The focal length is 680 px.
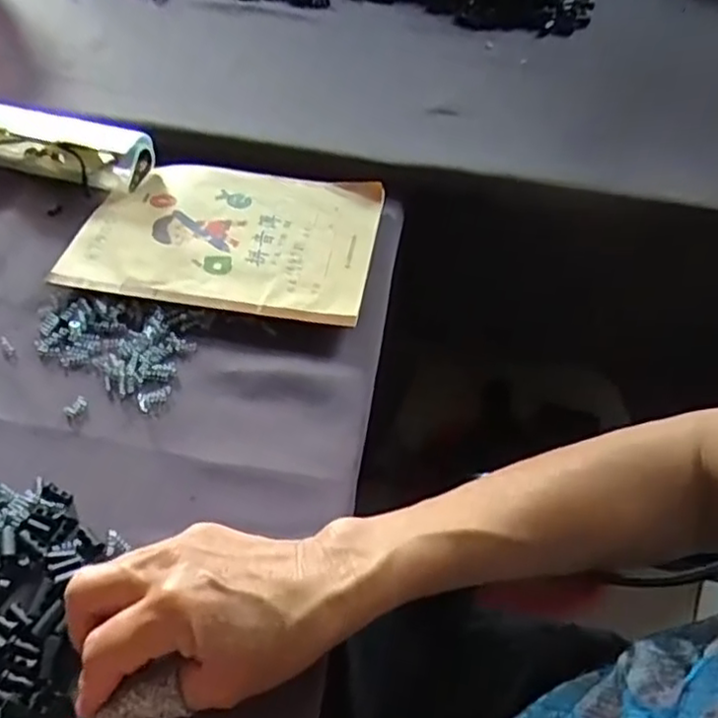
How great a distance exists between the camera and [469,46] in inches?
27.01

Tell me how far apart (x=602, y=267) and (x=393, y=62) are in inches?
12.14

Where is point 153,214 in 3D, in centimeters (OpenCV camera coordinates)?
(-15.2, -10.7, 50.4)

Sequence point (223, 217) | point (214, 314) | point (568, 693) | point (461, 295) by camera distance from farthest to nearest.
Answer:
point (461, 295)
point (223, 217)
point (214, 314)
point (568, 693)

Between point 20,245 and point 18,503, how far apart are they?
212 mm

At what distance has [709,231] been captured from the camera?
1.791 feet

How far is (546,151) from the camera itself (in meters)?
0.911

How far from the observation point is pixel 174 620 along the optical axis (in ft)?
0.875

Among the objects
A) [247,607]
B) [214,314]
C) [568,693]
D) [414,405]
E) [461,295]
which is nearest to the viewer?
[247,607]

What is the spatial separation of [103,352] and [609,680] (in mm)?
338

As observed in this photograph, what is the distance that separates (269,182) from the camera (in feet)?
1.732

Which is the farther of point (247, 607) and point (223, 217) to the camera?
point (223, 217)

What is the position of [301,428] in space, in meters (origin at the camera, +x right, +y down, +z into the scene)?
(-0.035, 0.042, 0.409)

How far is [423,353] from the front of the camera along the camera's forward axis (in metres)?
0.764

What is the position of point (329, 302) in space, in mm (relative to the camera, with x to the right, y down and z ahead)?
(-19, -38, 453)

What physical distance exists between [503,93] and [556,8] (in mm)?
113

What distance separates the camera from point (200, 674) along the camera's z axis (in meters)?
0.279

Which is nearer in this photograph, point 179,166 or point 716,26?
point 179,166

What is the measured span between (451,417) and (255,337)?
44.3 centimetres

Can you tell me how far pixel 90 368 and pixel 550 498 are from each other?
0.931 ft

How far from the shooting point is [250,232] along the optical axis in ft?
1.634

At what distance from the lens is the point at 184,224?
49.8 cm

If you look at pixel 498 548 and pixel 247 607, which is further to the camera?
pixel 498 548
